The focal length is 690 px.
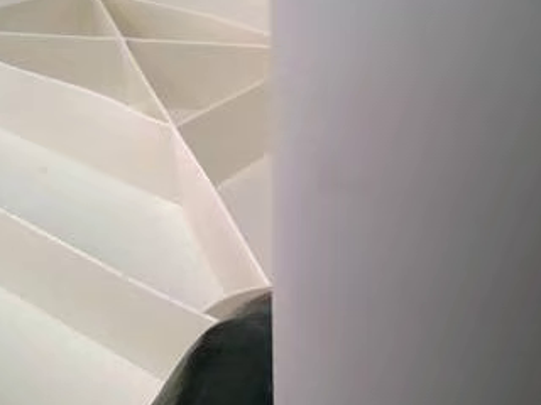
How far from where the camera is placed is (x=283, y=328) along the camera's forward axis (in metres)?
0.055

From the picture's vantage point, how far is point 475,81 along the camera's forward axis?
0.152 ft

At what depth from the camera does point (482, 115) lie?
0.047m

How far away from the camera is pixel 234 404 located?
62mm

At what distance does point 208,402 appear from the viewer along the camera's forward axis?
0.063m

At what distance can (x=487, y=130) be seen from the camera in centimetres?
4.7

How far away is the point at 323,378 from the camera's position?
0.172 ft

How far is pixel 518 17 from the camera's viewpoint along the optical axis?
4.3 centimetres
